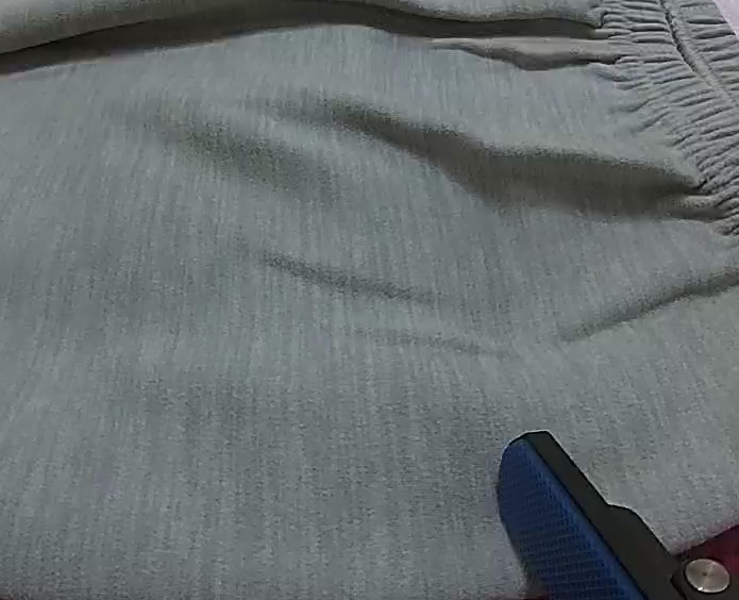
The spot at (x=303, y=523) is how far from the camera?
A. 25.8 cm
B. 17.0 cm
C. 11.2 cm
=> C
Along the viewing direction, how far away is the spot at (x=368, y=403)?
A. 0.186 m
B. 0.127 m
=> B
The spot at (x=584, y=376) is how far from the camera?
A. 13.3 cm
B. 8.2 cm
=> A
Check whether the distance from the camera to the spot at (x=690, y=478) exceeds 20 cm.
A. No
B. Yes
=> A
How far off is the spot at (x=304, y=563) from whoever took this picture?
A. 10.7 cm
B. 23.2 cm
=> A
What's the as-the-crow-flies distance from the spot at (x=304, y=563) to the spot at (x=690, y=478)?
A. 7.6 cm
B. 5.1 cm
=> A
